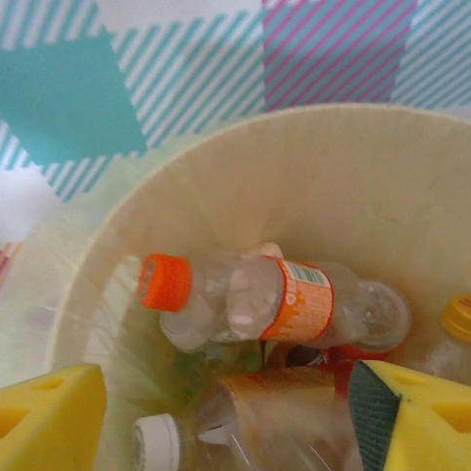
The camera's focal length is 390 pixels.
**Question:** Can you estimate how wide the bottle at (235,296) actually is? No need to be exact.
**Answer:** Just about 47 mm.

**Question:** Work out how far the bottle at (235,296) is from the camera's viewpoint. No need to be exact.
**Answer:** 227 mm or so.

**Question:** Depth reading at the bin? No need to be exact.
**Answer:** 241 mm or so.

